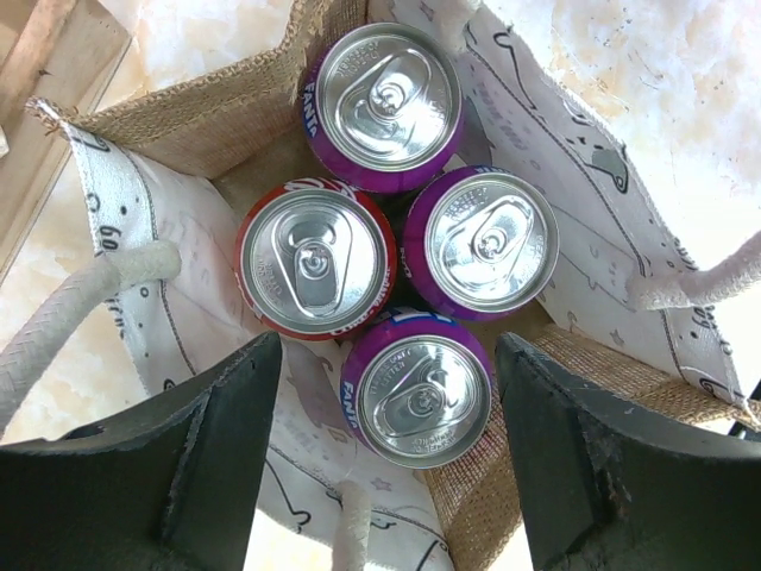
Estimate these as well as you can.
Determine whether the purple Fanta can at pixel (382, 101) is wider than 0.03 m.
Yes.
Can you see whether the pale loop handle at pixel (114, 273) or the purple Fanta can at pixel (382, 101) is farther from the camera?
purple Fanta can
What's the depth to the bag at pixel (175, 161)? Use meters. Number only.
0.175
